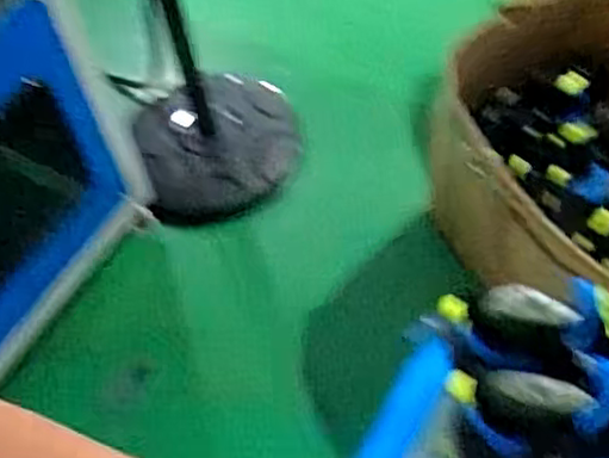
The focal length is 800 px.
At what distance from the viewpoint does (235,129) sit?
1.939 m

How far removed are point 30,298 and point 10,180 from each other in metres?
0.265

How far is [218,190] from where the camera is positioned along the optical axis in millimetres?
1894

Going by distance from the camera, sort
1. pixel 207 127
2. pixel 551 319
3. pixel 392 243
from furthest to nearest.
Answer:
1. pixel 207 127
2. pixel 392 243
3. pixel 551 319

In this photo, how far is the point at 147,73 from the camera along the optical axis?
2.018 metres

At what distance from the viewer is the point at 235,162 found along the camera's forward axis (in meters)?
1.919

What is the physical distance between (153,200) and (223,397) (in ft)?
1.590

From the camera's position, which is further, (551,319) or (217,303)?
(217,303)

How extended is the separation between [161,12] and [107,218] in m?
0.489

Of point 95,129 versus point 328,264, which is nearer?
point 95,129

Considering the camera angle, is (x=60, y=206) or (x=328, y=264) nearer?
(x=60, y=206)

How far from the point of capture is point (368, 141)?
1.835 meters

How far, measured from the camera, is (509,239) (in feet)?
4.543

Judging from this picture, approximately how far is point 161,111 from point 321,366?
32.90 inches

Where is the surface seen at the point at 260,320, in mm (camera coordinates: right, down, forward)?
(-99, 205, 1810)

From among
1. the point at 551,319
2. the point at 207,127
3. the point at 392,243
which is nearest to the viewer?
the point at 551,319

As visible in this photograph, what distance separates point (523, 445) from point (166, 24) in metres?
1.434

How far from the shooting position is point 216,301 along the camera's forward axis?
1.835m

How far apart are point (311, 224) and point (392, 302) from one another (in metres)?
0.286

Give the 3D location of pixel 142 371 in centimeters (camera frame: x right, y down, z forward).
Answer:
(-34.7, 30.5, 173.3)

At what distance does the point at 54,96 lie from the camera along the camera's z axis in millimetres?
1438

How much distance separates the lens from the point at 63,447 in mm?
527

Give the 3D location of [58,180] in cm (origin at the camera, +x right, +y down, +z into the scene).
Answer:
(-49.5, -9.7, 163.7)
